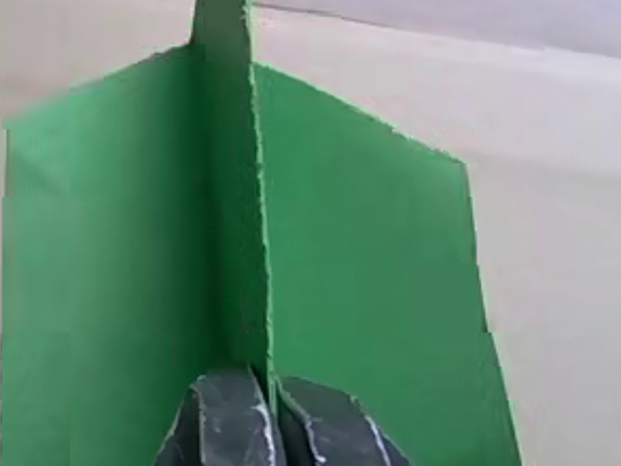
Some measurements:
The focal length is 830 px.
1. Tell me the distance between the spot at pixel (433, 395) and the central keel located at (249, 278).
~4.1 cm
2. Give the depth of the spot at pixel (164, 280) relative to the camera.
~11.7 cm
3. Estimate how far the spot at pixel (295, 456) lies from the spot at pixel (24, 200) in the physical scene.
~7.7 cm
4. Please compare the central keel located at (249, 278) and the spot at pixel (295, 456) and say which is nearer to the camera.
the spot at pixel (295, 456)
